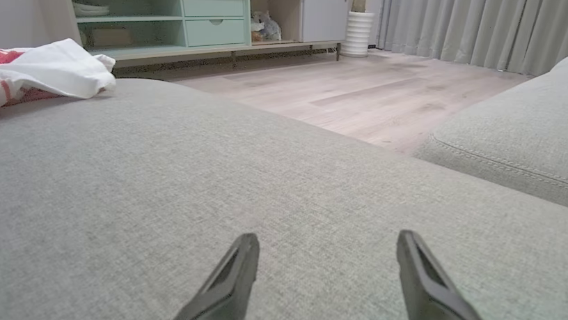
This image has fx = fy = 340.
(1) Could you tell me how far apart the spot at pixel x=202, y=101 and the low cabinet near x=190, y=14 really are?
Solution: Somewhere around 1902 mm.
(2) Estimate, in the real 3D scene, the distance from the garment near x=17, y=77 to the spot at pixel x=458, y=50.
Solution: approx 3598 mm
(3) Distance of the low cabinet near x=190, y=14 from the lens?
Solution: Close to 2083 mm.
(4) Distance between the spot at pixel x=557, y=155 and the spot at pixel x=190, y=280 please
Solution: They're about 394 mm apart.
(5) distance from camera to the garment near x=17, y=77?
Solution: Roughly 338 mm.
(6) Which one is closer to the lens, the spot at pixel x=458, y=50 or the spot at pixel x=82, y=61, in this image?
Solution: The spot at pixel x=82, y=61 is closer.
